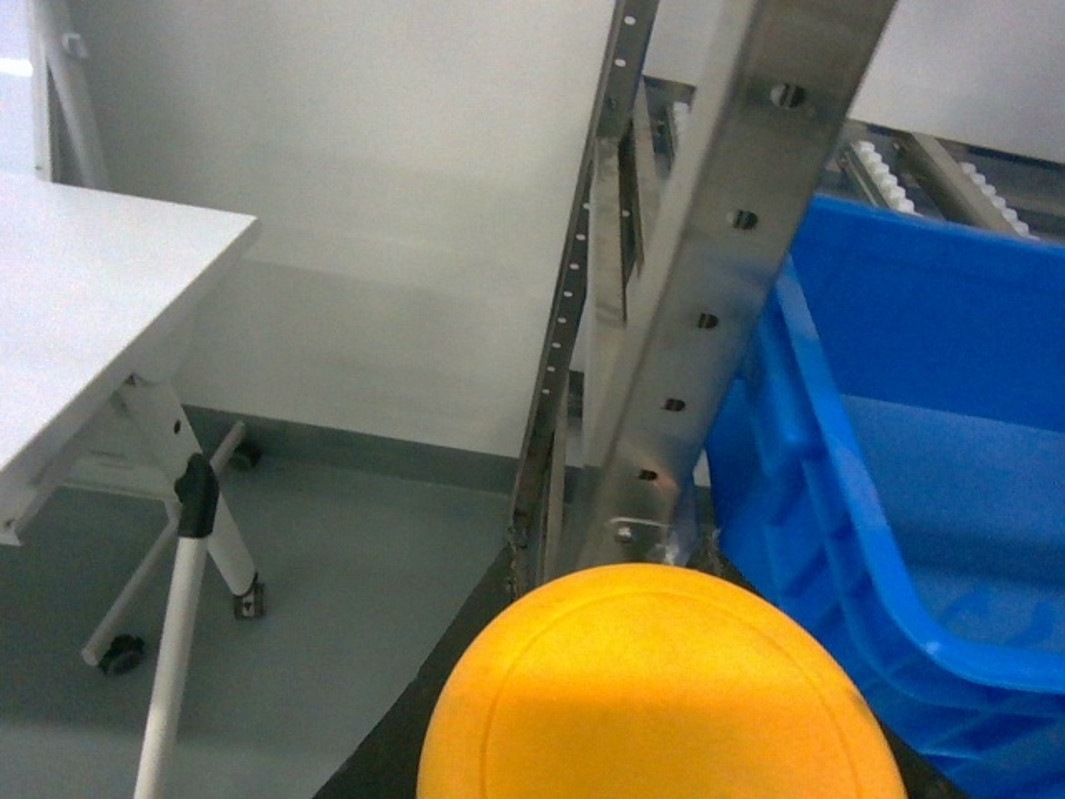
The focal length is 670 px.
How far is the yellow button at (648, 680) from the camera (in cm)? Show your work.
Actual size ≈ 4.0 cm
Opposite edges: (448, 680), (849, 680)
Size in the image = 849 - 448 = 401 px
Depth = focal length × actual size / size in the image = 670 × 4.0 / 401 = 6.7 cm
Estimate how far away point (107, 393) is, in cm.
53.9
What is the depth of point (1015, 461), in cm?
52.8
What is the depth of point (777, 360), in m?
0.33
